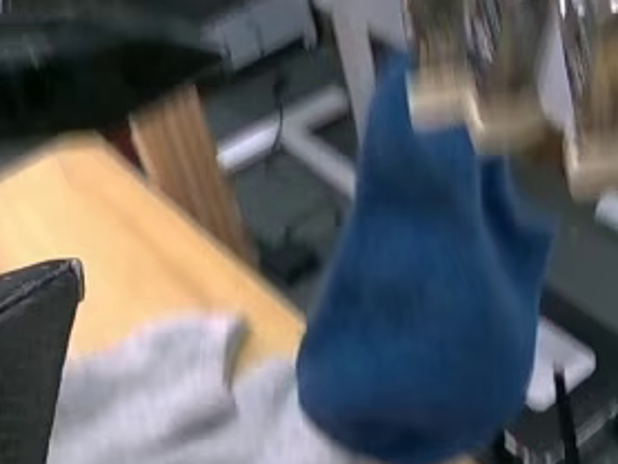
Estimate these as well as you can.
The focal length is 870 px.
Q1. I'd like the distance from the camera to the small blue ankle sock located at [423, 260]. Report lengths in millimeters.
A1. It's 303 millimeters away.

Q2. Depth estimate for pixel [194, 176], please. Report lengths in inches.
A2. I'd estimate 23.9 inches.

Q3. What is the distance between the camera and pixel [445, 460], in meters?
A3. Maybe 0.351 meters.

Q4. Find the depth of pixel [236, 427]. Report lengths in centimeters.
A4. Maybe 39.1 centimeters.

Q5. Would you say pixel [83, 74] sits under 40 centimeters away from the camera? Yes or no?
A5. Yes.

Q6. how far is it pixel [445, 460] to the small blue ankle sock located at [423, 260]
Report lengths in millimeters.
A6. Best guess: 96 millimeters.

